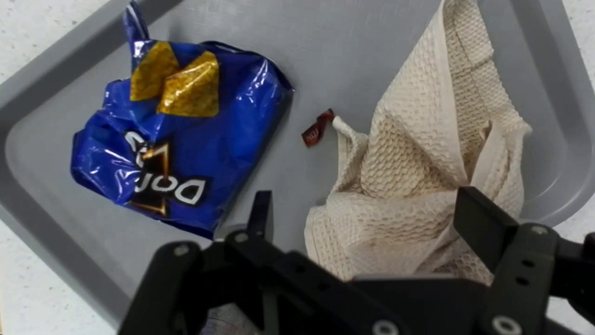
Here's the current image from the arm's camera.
what's the real distance the small red wrapper scrap at (x=317, y=129) to the point at (x=227, y=46)
(Unit: cm) -> 8.5
What's the depth of the point at (x=118, y=54) in this frame? (Unit: cm) -> 23.5
From where this photo was taken, how far away is the small red wrapper scrap at (x=317, y=129)? (Unit: cm) -> 25.2
how far apart the blue chip bag at (x=232, y=135) and the point at (x=298, y=127)
(Unit: cm) -> 5.4
How far away from the viewer does the blue chip bag at (x=232, y=135) sit? (Unit: cm) -> 22.0
Quick check: how far is the point at (x=493, y=318) from the point at (x=118, y=54)? (Unit: cm) -> 25.7
What's the distance to the point at (x=227, y=46) from the camera position? (Unit: cm) -> 23.1
Of the two, the point at (x=298, y=127) and the point at (x=493, y=318), which one is farther back? -> point at (x=298, y=127)
